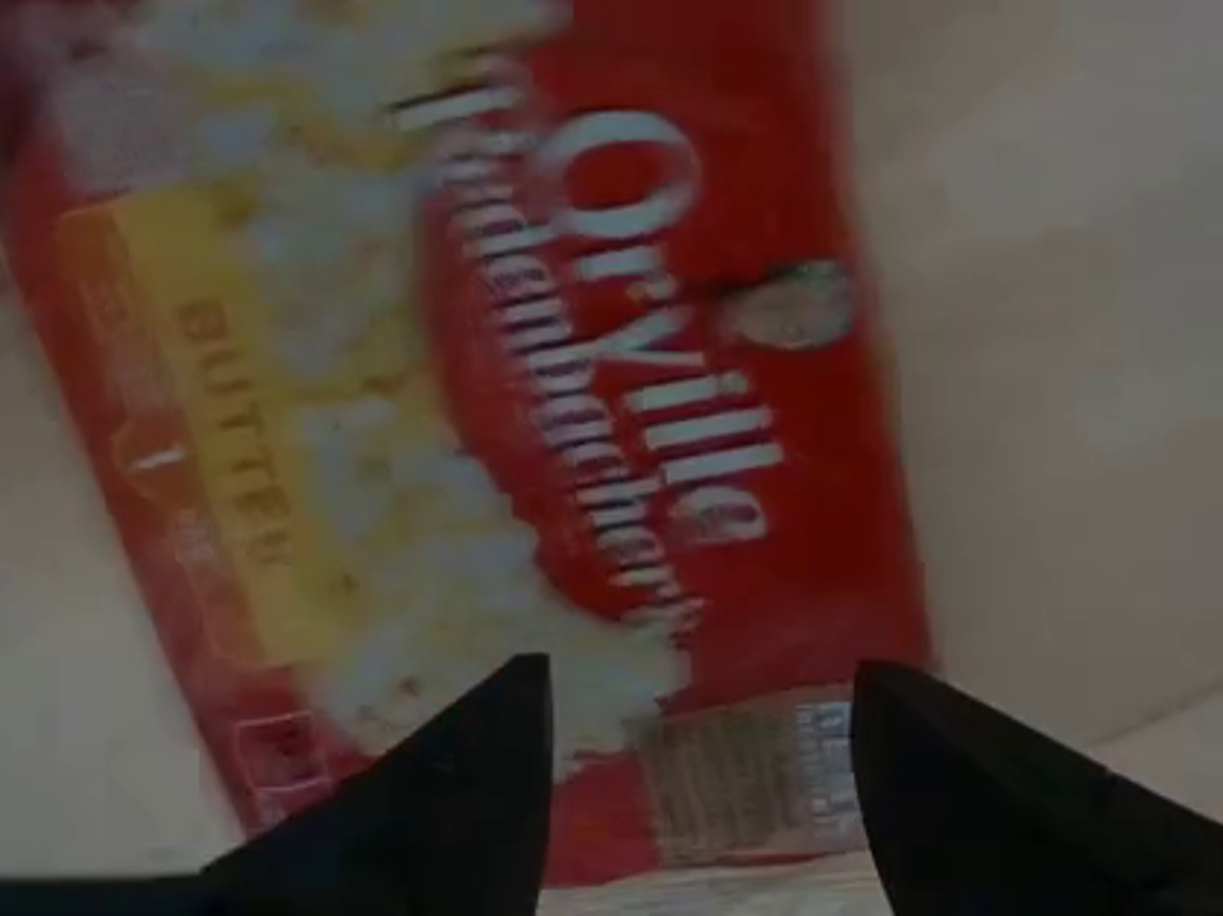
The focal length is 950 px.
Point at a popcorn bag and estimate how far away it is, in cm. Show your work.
Location: (428, 238)
Endpoints: (105, 499), (874, 362)
Apparent size = √((874 - 105)² + (499 - 362)²) = 781 px
True size ≈ 10.0 cm
Depth = focal length · true size / apparent size = 950 · 10.0 / 781 = 12.2 cm
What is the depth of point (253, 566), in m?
0.125
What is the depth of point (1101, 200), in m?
0.124
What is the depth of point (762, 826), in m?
0.140
